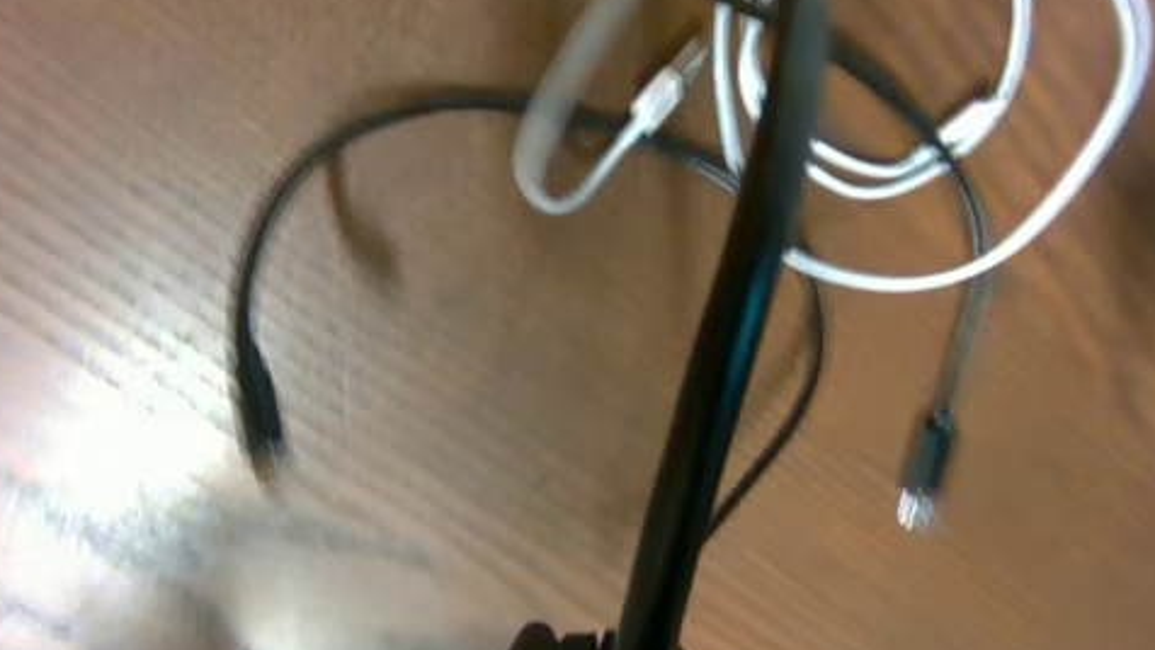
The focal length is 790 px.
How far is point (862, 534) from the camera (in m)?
0.294
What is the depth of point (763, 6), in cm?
23.0
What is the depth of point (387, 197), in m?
0.221
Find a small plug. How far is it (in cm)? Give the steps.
Location: (937, 432)
Edge pixels: (909, 530), (941, 410)
Apparent size = sqrt((941 - 909)^2 + (530 - 410)^2) = 124 px
Real size ≈ 4.8 cm
Distance from the camera = focal length * real size / apparent size = 790 * 4.8 / 124 = 30.6 cm
